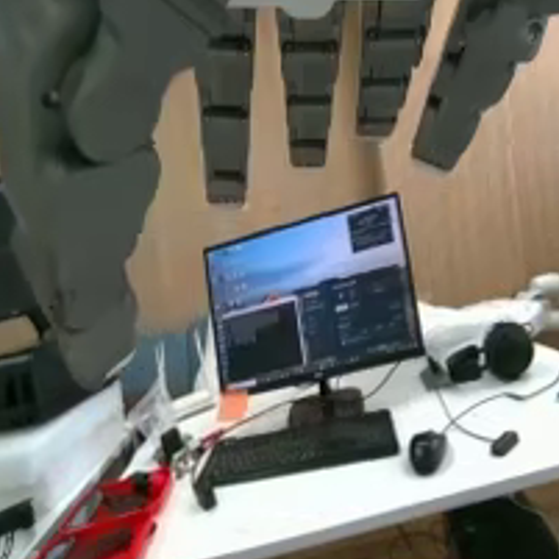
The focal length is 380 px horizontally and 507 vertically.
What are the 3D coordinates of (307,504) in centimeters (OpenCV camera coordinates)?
(5.1, 30.9, 69.2)

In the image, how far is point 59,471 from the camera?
3.157ft

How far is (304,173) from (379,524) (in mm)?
2265

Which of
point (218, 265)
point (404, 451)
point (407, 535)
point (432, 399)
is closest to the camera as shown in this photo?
point (404, 451)

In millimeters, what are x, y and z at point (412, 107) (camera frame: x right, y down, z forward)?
(853, -832, 2410)

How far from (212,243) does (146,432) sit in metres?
1.817

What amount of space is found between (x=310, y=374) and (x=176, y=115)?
2.208m

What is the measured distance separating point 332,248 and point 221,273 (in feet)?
1.017

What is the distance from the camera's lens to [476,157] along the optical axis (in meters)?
2.474

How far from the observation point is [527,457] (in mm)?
654

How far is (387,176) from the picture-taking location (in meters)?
2.444

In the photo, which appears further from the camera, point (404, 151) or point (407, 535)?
point (404, 151)

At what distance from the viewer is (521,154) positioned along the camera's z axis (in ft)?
8.283

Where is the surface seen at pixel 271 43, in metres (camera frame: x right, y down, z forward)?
(-0.059, -1.269, 2.696)

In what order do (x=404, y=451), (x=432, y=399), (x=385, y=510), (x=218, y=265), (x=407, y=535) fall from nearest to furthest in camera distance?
1. (x=385, y=510)
2. (x=404, y=451)
3. (x=432, y=399)
4. (x=218, y=265)
5. (x=407, y=535)

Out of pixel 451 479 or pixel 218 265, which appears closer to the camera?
pixel 451 479

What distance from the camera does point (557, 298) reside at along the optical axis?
102.40 inches

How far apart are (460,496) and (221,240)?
2310mm

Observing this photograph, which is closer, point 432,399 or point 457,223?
point 432,399

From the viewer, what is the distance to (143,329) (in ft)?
9.217

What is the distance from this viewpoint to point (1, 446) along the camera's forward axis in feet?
3.049

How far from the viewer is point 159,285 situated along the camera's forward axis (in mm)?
2794

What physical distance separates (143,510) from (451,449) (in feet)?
2.011
